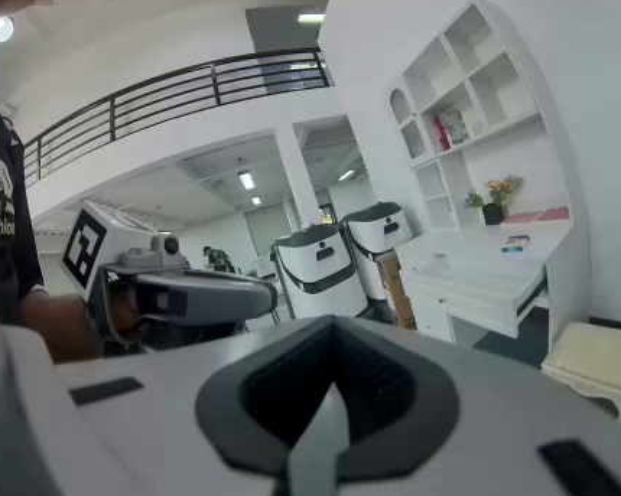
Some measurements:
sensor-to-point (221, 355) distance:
0.08 m
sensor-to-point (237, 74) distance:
2.47 m
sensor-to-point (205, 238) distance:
5.88 m
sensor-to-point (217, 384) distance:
0.06 m
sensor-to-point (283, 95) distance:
2.42 m
